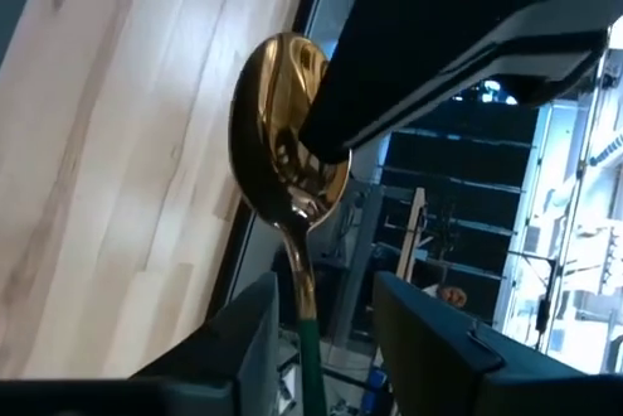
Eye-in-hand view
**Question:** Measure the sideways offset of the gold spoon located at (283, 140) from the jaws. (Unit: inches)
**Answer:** left 0.5

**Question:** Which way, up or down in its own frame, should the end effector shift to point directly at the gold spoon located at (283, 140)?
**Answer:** up

